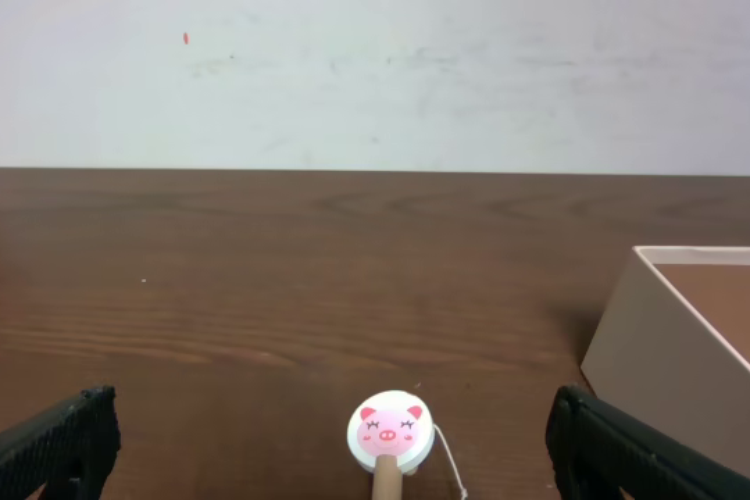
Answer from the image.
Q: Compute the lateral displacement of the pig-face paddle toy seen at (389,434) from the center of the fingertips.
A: 35mm to the right
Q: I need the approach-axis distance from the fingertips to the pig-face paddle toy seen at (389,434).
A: 110mm
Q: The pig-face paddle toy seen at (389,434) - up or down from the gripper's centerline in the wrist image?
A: down
